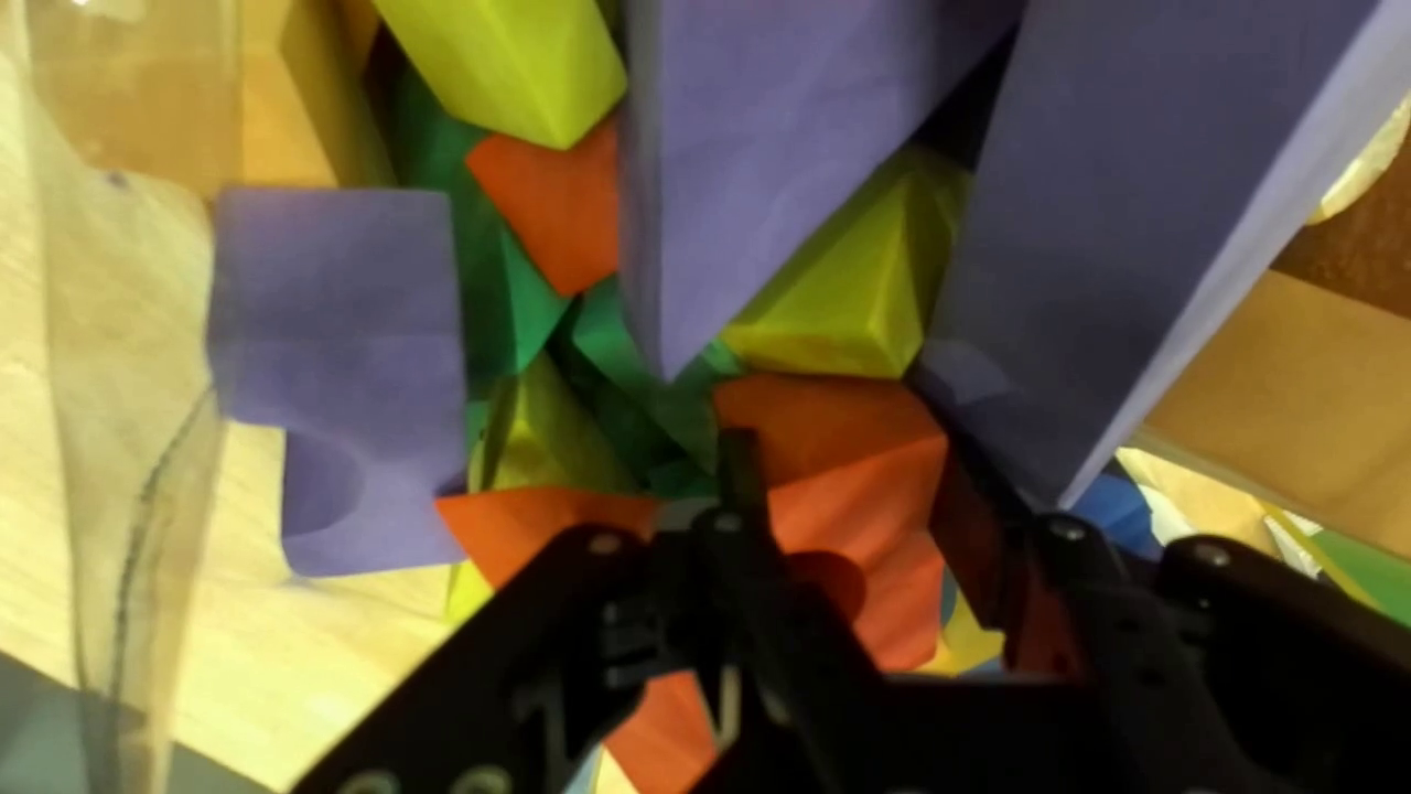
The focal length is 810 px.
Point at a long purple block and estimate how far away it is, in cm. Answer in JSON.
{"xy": [335, 354], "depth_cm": 13.3}
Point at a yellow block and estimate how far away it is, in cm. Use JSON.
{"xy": [516, 62], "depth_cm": 12.9}
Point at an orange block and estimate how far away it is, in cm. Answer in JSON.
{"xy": [551, 189], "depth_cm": 15.9}
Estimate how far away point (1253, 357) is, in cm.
14.0
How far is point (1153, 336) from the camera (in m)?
0.116
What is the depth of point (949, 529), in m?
0.159
